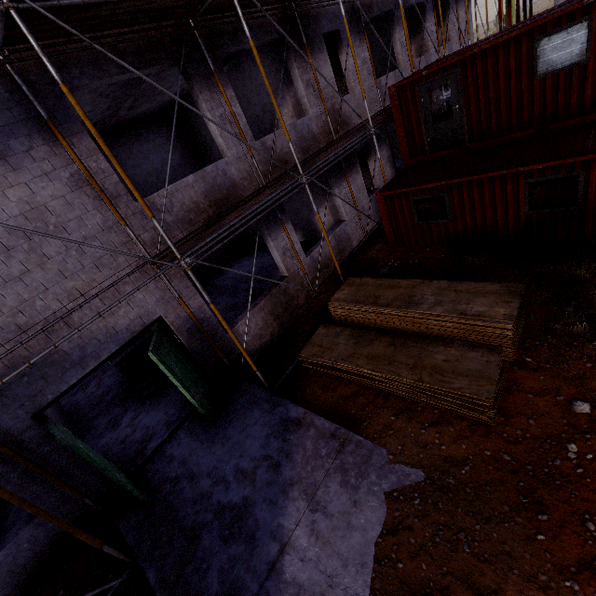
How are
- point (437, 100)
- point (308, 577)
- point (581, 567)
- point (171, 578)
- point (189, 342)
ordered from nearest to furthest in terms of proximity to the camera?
1. point (581, 567)
2. point (308, 577)
3. point (171, 578)
4. point (189, 342)
5. point (437, 100)

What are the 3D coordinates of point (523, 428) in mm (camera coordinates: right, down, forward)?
(3878, 2247, 5117)

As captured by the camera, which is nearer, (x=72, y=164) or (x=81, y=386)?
(x=72, y=164)

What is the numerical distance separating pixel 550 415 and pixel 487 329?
1.70 m

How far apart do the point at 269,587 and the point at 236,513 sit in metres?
1.32

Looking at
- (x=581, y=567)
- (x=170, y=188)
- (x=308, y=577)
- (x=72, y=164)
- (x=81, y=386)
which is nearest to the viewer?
(x=581, y=567)

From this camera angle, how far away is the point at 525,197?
753 centimetres

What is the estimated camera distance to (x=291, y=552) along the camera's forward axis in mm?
4867

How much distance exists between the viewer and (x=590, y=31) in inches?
272

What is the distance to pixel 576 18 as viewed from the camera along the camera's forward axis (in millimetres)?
6906

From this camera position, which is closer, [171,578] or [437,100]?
[171,578]

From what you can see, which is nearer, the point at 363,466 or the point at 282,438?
the point at 363,466

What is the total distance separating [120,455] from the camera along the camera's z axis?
25.4 ft

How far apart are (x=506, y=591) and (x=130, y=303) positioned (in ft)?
25.7

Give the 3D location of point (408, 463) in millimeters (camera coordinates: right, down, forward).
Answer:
(1975, 2958, 5332)

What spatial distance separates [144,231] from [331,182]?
290 inches

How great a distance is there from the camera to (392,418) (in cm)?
602

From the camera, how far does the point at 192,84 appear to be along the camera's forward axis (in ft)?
24.1

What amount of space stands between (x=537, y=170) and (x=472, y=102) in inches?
135

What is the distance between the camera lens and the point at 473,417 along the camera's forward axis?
17.5ft

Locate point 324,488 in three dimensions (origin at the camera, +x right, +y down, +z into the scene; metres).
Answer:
(0.49, 3.49, 5.47)

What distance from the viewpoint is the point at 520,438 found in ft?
16.5

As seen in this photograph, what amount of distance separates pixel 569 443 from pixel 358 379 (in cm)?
362
